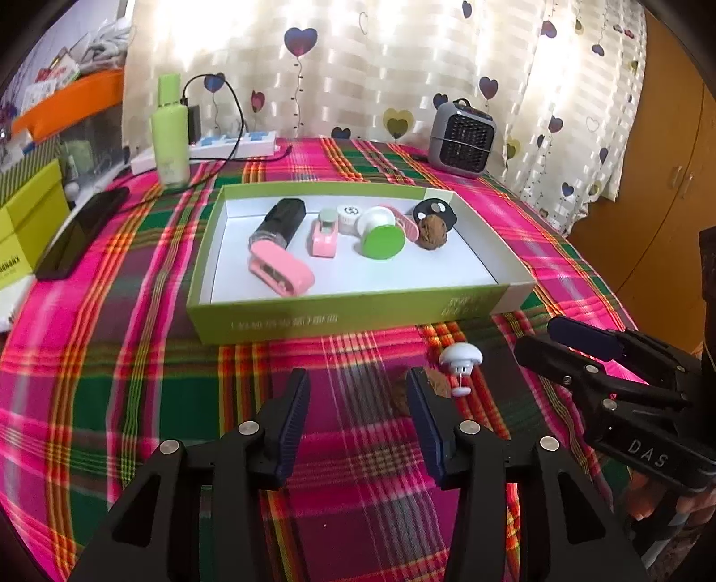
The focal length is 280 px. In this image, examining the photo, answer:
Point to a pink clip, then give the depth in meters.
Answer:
[282,268], 0.164 meters

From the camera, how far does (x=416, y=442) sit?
12.9 cm

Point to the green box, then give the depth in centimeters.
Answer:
(349, 314), 15.3 centimeters

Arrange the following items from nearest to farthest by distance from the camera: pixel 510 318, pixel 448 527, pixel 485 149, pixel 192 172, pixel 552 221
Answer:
pixel 448 527 → pixel 510 318 → pixel 192 172 → pixel 485 149 → pixel 552 221

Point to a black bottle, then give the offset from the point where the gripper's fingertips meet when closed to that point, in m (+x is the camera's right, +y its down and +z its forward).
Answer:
(279, 221), offset (-0.060, -0.099, 0.069)

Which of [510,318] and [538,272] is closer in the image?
[510,318]

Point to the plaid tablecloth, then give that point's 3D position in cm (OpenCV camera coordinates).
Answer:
(134,380), at (-13.2, 4.5, 11.9)

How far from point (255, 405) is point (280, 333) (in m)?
0.043

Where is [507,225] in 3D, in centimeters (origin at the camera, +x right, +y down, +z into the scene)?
(20.7, -11.0, 33.0)

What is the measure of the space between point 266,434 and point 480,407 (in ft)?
0.417

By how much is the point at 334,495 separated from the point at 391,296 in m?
0.107

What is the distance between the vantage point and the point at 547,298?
0.763 ft

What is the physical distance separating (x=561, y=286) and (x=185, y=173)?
479 millimetres

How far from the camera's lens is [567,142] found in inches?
22.64

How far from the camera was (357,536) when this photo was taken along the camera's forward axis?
92 millimetres

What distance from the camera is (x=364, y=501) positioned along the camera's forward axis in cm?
10.4

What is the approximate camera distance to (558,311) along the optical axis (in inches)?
8.67

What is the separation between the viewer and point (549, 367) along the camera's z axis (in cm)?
10.9

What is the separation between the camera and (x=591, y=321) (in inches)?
8.77

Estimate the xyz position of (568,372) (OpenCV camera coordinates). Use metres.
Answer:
(0.099, 0.032, 0.099)

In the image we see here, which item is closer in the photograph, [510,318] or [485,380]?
[485,380]
